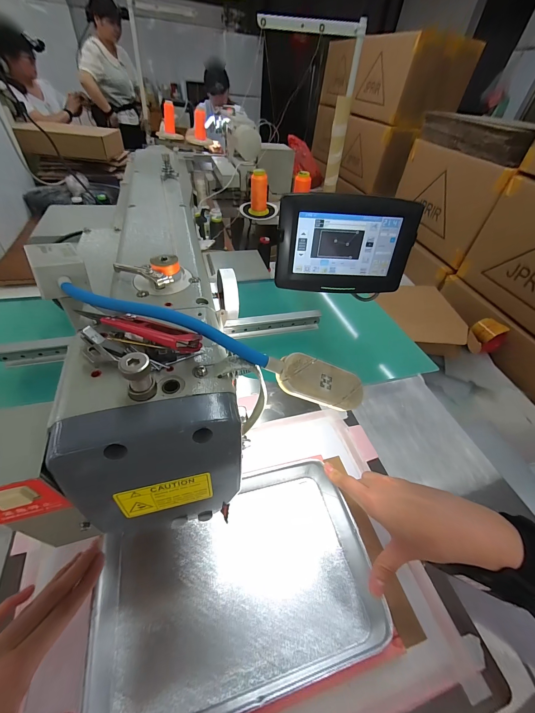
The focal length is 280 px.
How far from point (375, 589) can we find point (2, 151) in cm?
150.3

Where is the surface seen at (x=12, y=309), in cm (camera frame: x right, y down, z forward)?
(-52.9, -9.8, 59.0)

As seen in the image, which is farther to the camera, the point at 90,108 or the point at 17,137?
the point at 90,108

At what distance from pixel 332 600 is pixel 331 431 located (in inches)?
8.26

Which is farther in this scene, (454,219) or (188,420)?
(454,219)

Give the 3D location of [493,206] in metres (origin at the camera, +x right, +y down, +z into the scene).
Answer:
(0.804, -0.534, 1.012)

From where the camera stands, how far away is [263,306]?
0.709m

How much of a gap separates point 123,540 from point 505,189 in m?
1.405

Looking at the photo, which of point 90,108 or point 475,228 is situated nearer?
point 475,228

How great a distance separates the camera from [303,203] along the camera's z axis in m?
0.395

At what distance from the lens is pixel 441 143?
3.983 feet

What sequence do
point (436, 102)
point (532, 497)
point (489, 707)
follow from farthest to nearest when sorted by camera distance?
point (436, 102), point (532, 497), point (489, 707)

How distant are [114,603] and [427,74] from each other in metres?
2.313

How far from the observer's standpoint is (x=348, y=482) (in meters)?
0.318

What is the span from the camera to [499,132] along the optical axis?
36.95 inches

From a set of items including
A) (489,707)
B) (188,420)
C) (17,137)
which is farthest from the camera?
(17,137)

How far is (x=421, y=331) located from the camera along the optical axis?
3.043ft

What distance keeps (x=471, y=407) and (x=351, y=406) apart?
0.840 m

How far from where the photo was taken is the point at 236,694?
0.836 feet

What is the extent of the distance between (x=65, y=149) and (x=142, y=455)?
145.0 centimetres

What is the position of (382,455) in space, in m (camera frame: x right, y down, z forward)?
(0.176, 0.152, 0.436)

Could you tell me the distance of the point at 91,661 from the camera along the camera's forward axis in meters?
0.235

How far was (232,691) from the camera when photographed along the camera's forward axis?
256 millimetres
